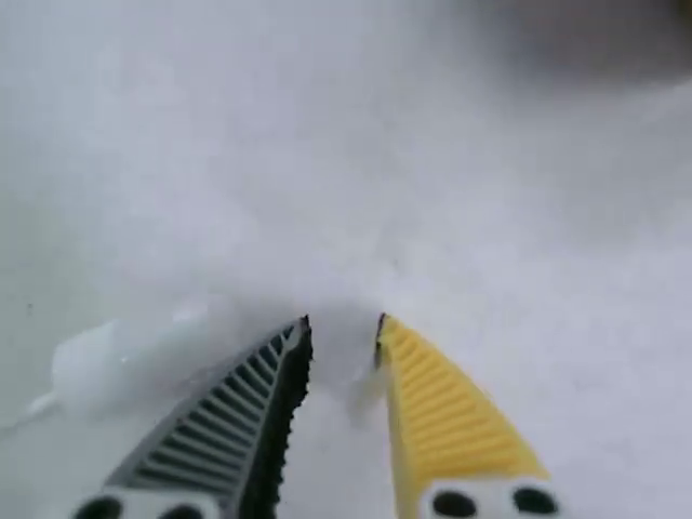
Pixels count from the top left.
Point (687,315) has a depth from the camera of 126 millimeters.
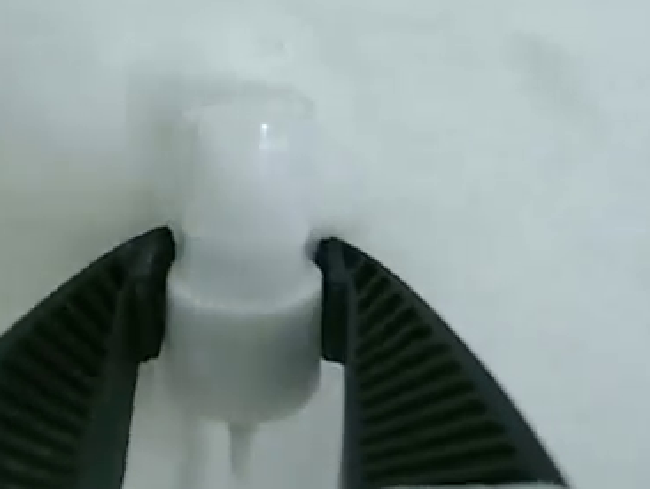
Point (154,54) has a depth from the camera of 118 millimeters.
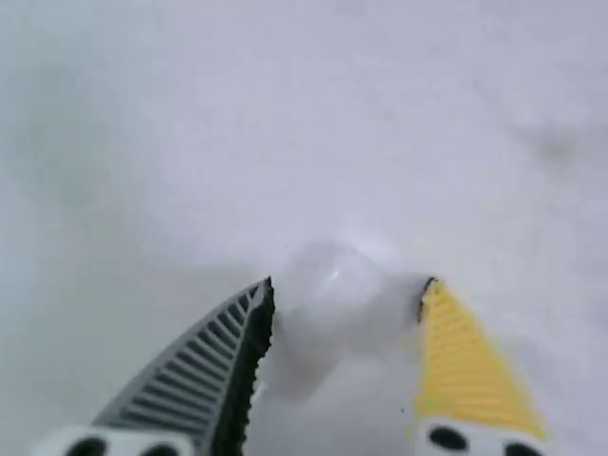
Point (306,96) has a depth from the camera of 126 millimeters.
